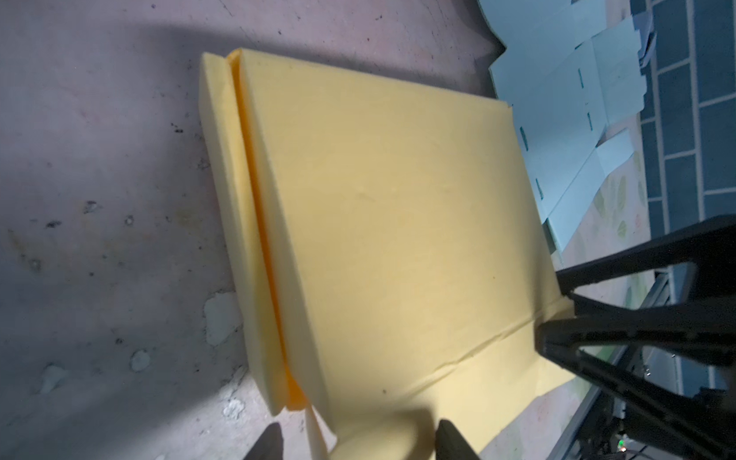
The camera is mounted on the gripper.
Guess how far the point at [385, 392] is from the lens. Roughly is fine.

3 inches

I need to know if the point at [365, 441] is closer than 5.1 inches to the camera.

Yes

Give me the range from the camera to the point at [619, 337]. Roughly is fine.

5 inches

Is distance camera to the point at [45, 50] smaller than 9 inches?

Yes

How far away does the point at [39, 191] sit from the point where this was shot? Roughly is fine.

4 inches

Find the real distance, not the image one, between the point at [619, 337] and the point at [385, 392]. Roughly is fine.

4 inches

